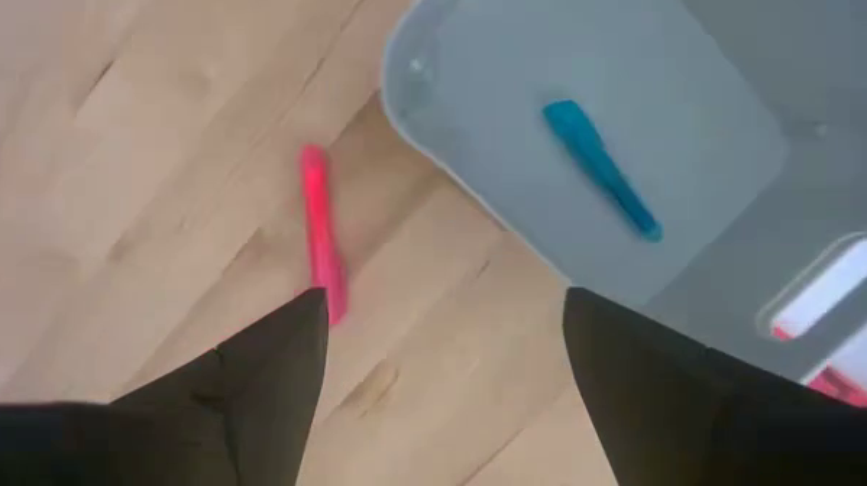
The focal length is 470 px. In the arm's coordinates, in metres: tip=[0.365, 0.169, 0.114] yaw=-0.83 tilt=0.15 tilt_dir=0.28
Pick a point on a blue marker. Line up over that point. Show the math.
Blue marker: pixel (569, 122)
Where the gripper would land: (411, 211)
Gap right in the image ~ 0.072 m
Gap up in the image ~ 0.044 m
Image right, in the arm's axes = (cos(yaw), sin(yaw)) = (cos(-0.83), sin(-0.83)) = (0.675, -0.738)
Image up, in the arm's axes = (-sin(yaw), cos(yaw)) = (0.738, 0.675)
Move = gap right * image right + gap up * image up = 0.072 * (0.675, -0.738) + 0.044 * (0.738, 0.675) = (0.081, -0.023) m
Goal = tip + move = (0.365, 0.169) + (0.081, -0.023) = (0.446, 0.146) m
Distance to move = sqrt(0.081**2 + (-0.023)**2) = 0.084 m
Lined up before the move (within 0.02 m)? 0.084 >= 0.02, so no
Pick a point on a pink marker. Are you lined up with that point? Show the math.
Pink marker: pixel (327, 271)
Where the gripper would land: (411, 211)
Gap right in the image ~ -0.041 m
Gap up in the image ~ -0.027 m
Image right, in the arm's axes = (cos(yaw), sin(yaw)) = (cos(-0.83), sin(-0.83)) = (0.675, -0.738)
Image up, in the arm's axes = (-sin(yaw), cos(yaw)) = (0.738, 0.675)
Move = gap right * image right + gap up * image up = -0.041 * (0.675, -0.738) + (-0.027) * (0.738, 0.675) = (-0.048, 0.012) m
Goal = tip + move = (0.365, 0.169) + (-0.048, 0.012) = (0.317, 0.181) m
Distance to move = sqrt((-0.048)**2 + 0.012**2) = 0.049 m
Lined up (within 0.02 m)? 0.049 >= 0.02, so no
